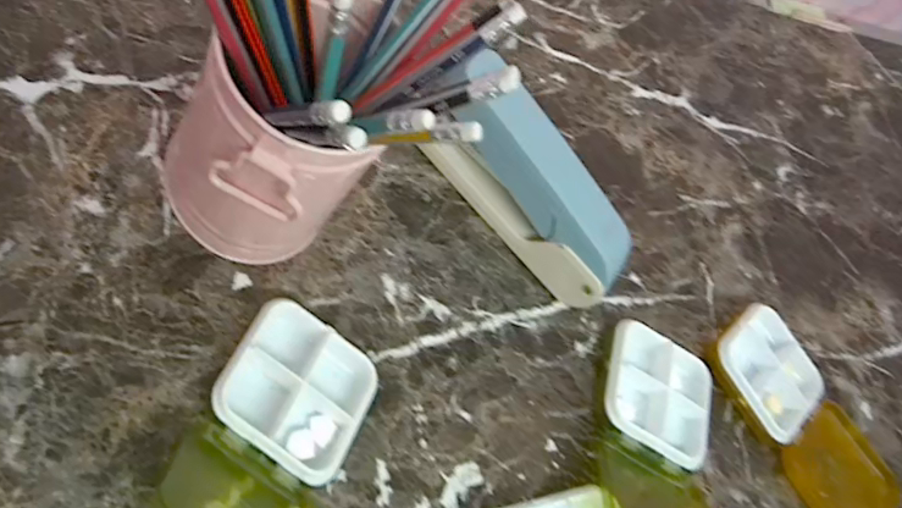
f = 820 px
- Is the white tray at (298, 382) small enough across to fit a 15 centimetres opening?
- Yes.
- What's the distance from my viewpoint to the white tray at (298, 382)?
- 38.8 centimetres.
